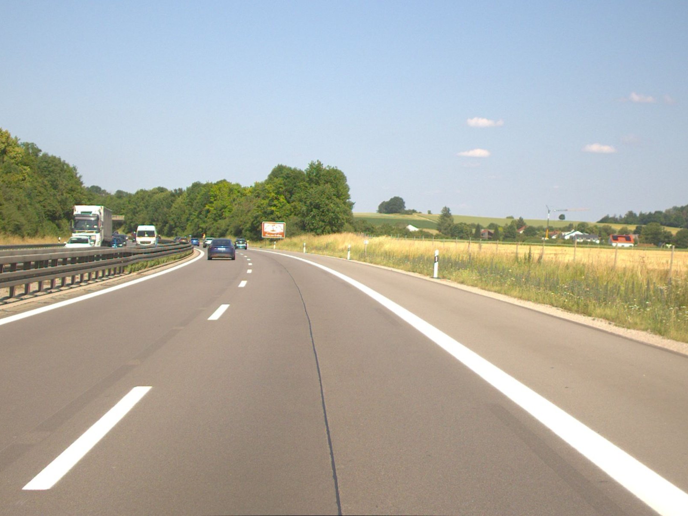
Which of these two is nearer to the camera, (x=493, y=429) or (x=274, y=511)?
(x=274, y=511)

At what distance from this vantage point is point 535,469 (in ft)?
31.2

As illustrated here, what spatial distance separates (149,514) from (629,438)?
4440mm

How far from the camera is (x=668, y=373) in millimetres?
16144

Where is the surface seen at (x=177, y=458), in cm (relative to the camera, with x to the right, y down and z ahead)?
(-112, 133, 988)

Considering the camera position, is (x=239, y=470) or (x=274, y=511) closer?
(x=274, y=511)

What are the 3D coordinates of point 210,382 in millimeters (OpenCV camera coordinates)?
(-1346, 1254, 14860)

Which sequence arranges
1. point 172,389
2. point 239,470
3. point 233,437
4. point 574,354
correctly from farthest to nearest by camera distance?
point 574,354 → point 172,389 → point 233,437 → point 239,470

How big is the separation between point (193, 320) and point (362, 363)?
865 centimetres

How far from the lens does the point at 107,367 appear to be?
16.5 metres

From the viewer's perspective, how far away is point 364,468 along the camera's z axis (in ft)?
31.2

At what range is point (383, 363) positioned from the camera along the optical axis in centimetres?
1716

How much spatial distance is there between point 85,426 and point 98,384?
3240mm

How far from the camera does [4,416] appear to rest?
39.5 feet

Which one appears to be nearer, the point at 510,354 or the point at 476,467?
the point at 476,467

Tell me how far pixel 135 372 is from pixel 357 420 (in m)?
4.49

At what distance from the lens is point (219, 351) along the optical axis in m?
18.8

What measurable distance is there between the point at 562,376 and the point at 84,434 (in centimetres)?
631

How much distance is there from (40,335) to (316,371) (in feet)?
21.8

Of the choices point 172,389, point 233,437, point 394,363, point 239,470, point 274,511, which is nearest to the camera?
point 274,511

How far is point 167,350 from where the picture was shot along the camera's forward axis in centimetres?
1898

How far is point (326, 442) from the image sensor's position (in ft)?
35.2

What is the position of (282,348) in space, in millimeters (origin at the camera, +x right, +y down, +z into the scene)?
(-800, 1170, 19156)
